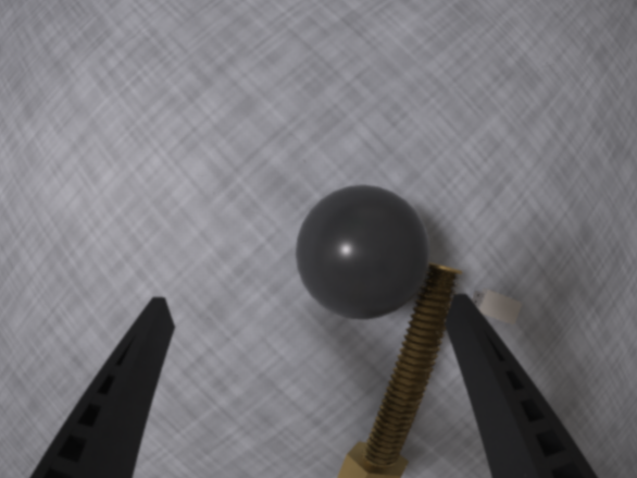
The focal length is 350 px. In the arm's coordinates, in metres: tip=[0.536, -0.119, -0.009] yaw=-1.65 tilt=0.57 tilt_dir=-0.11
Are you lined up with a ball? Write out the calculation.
Ball: pixel (362, 252)
Where the gripper would land: (306, 281)
Gap right in the image ≈ 0.019 m
Gap up in the image ≈ 0.018 m
Image right, in the arm's axes = (cos(yaw), sin(yaw)) = (cos(-1.65), sin(-1.65)) = (-0.079, -0.997)
Image up, in the arm's axes = (-sin(yaw), cos(yaw)) = (0.997, -0.079)
Move = gap right × image right + gap up × image up = 0.019 × (-0.079, -0.997) + 0.018 × (0.997, -0.079) = (0.016, -0.020) m
Goal = tip + move = (0.536, -0.119) + (0.016, -0.020) = (0.552, -0.139) m
Distance to move = √(0.016² + (-0.020)²) = 0.026 m
Lined up (within 0.02 m)? 0.026 ≥ 0.02, so no
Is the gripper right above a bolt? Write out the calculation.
Bolt: pixel (402, 393)
Where the gripper would land: (306, 281)
Gap right in the image ≈ 0.045 m
Gap up in the image ≈ -0.054 m
Image right, in the arm's axes = (cos(yaw), sin(yaw)) = (cos(-1.65), sin(-1.65)) = (-0.079, -0.997)
Image up, in the arm's axes = (-sin(yaw), cos(yaw)) = (0.997, -0.079)
Move = gap right × image right + gap up × image up = 0.045 × (-0.079, -0.997) + (-0.054) × (0.997, -0.079) = (-0.057, -0.041) m
Goal = tip + move = (0.536, -0.119) + (-0.057, -0.041) = (0.479, -0.160) m
Distance to move = √((-0.057)² + (-0.041)²) = 0.070 m
Lined up (within 0.02 m)? 0.070 ≥ 0.02, so no
